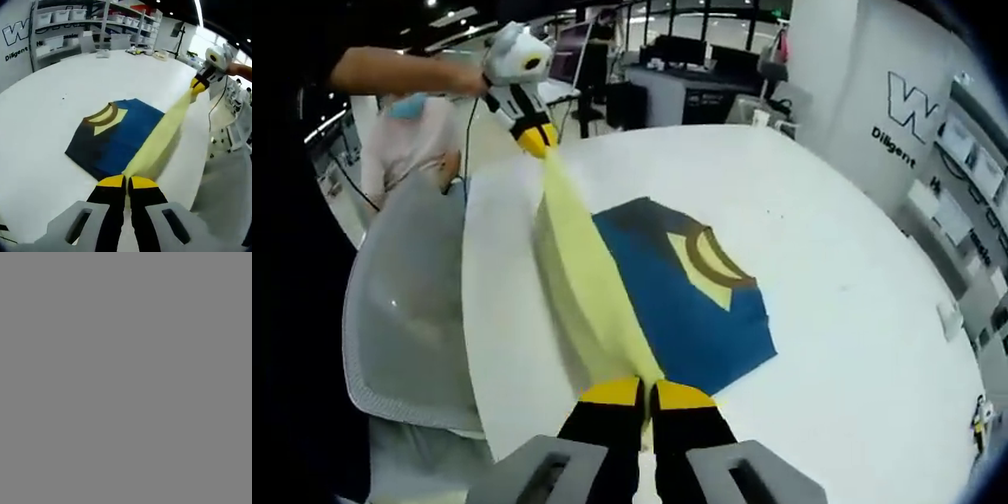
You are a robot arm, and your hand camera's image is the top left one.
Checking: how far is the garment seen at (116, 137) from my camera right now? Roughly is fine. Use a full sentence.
Relative to the camera, the garment seen at (116, 137) sits at a depth of 12 in.
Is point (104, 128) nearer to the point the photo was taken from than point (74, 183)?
No.
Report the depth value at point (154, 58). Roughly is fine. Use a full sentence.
Point (154, 58) appears at a camera distance of 46 in.
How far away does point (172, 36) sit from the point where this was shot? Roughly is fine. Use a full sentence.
From the lens, point (172, 36) is about 59 in away.
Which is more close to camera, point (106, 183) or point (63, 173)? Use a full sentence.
From the camera's viewpoint, the closer of point (106, 183) and point (63, 173) is point (106, 183).
